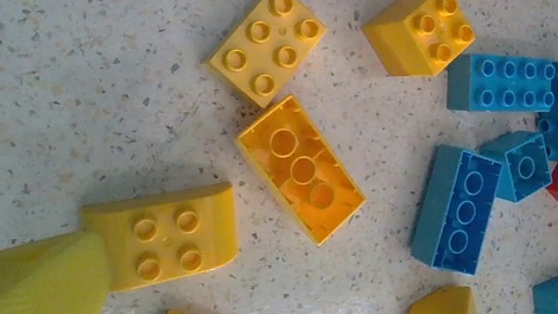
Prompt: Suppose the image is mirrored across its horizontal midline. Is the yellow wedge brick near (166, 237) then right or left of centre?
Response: left

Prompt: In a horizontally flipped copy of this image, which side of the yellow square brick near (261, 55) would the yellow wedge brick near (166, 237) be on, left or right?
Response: right

